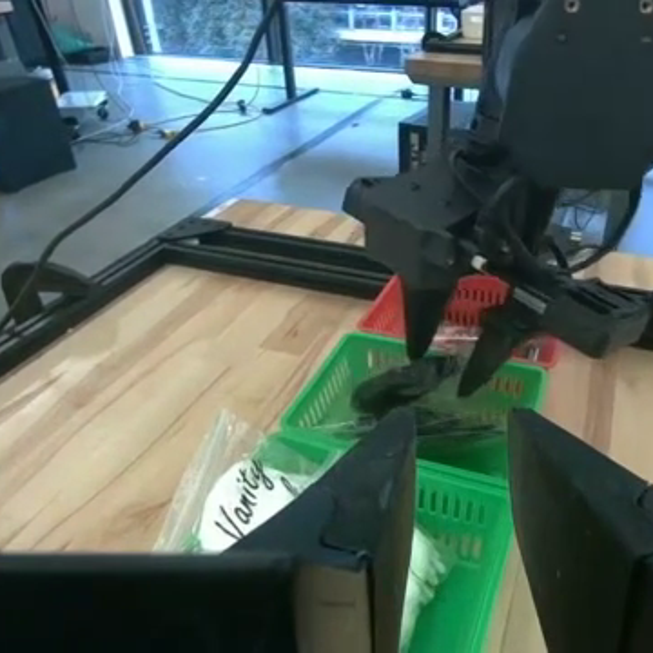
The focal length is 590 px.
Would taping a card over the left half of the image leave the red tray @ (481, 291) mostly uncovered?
yes
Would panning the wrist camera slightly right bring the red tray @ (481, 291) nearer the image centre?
yes
